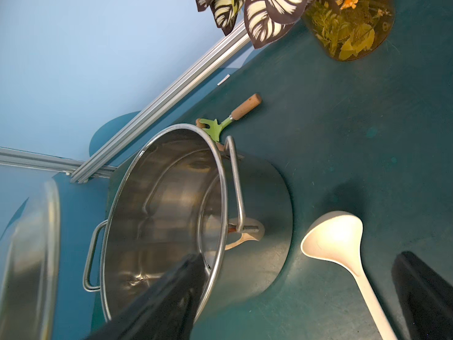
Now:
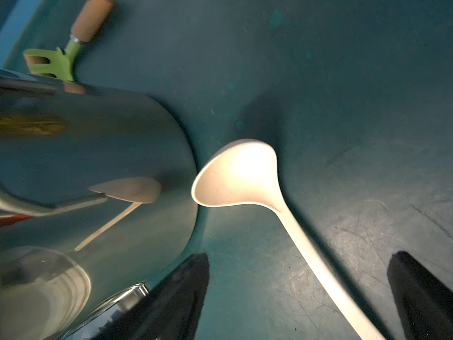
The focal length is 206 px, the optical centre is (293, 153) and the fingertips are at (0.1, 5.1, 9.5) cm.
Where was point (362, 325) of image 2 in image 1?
out of view
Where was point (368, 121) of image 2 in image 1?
[441, 220]
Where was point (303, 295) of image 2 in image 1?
out of view
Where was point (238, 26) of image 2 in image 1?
[342, 131]
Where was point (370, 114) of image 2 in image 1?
[442, 214]
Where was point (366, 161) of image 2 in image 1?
[437, 252]
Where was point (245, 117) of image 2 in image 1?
[337, 193]
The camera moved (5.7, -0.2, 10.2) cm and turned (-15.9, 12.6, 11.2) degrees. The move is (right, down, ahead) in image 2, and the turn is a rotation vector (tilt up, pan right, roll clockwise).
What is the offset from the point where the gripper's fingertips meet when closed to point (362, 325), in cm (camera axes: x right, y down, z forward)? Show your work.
Same point in image 1: out of view, so can't triangulate
Estimated depth ≈ 20.8 cm
Right of the camera ≈ 7.0 cm
Down from the camera ≈ 16.2 cm
From the fingertips = (right, down, depth) − fingertips = (7.0, 16.2, 20.8) − (0.1, 5.1, 9.5) = (6.9, 11.1, 11.3) cm
Would closing now pinch that exact spot? no
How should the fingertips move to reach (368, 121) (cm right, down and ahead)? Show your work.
Same point in image 1: (441, 220)
Lens distortion: small, but non-square pixels can throw off triangulation
Estimated depth ≈ 20.7 cm
Right of the camera ≈ 7.6 cm
Down from the camera ≈ -3.0 cm
From the fingertips = (right, down, depth) − fingertips = (7.6, -3.0, 20.7) − (0.1, 5.1, 9.5) = (7.5, -8.1, 11.2) cm
Would closing now pinch that exact spot? no
